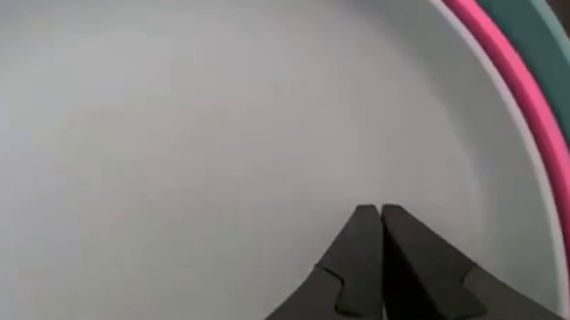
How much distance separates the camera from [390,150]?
4.55 inches

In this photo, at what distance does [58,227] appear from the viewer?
122 millimetres

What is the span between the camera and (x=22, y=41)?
0.430 ft

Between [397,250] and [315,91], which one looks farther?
[315,91]

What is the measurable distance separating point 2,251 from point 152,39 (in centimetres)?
6.4

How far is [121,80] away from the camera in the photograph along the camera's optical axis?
0.128 metres

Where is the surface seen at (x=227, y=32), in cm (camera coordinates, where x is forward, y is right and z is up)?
(12.7, -1.5, 3.4)

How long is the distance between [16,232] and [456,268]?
0.106 meters

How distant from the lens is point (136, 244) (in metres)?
0.120

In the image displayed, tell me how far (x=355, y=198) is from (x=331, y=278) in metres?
0.047

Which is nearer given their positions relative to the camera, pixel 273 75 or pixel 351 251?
pixel 351 251

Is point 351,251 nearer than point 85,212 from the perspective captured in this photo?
Yes

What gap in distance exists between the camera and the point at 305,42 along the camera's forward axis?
0.406 feet

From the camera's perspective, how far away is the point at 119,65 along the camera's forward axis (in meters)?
0.129

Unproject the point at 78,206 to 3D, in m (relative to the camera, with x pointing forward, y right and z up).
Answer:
(0.123, -0.051, -0.012)

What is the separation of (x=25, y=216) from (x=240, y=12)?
75 mm

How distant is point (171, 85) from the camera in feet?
0.415

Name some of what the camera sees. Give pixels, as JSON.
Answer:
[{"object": "pink plate", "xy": [549, 144]}]
